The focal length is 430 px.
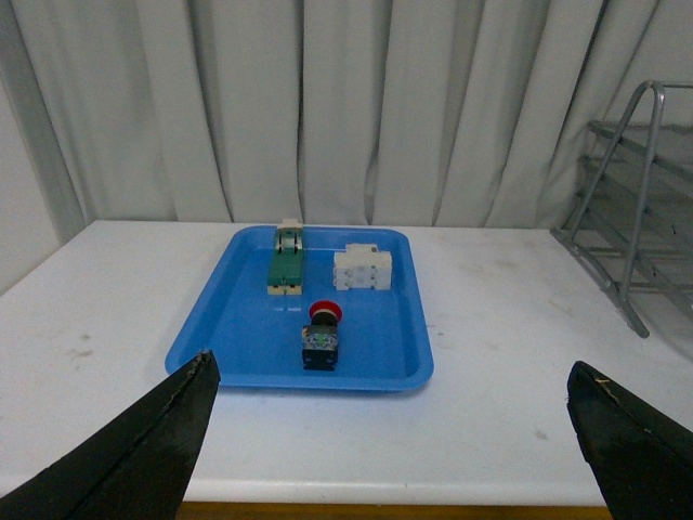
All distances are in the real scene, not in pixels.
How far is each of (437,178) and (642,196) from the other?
0.918ft

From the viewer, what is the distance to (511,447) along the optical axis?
38.0cm

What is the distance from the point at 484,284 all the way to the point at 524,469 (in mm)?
285

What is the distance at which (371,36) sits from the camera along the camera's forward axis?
568 millimetres

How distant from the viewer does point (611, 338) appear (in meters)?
0.51

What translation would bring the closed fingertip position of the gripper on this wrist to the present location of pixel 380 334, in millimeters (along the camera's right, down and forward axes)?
(32, 58, 408)

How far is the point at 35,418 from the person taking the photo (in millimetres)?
399

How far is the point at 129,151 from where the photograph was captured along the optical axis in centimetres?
66.7

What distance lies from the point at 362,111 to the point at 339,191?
13.1 centimetres

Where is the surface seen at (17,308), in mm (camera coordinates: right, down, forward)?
(-417, 53, 543)

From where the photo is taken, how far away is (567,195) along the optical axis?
69.0cm

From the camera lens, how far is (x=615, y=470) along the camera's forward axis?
83 millimetres

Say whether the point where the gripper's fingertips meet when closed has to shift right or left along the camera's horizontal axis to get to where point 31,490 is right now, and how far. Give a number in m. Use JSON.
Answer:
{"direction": "left", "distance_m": 0.053}

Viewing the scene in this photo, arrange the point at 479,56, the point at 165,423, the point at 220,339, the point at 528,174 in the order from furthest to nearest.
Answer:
the point at 528,174
the point at 479,56
the point at 220,339
the point at 165,423

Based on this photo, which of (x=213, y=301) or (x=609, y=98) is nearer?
(x=213, y=301)

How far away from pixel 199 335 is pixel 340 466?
21.5cm

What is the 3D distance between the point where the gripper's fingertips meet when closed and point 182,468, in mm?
48

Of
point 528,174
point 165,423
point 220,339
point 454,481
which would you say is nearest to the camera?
point 165,423

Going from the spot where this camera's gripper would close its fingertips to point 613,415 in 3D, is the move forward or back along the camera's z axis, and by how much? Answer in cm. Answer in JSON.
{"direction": "back", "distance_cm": 1.9}

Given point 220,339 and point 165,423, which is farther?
point 220,339

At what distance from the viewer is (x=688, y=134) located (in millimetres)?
593

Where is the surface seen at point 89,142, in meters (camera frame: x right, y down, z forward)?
(-0.394, -0.190, 0.657)

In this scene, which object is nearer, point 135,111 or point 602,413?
point 602,413

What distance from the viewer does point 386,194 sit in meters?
0.69

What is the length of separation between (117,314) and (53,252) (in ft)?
0.77

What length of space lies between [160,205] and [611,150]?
26.92 inches

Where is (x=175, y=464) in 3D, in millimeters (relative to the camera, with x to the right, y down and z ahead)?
(-32, 38, 82)
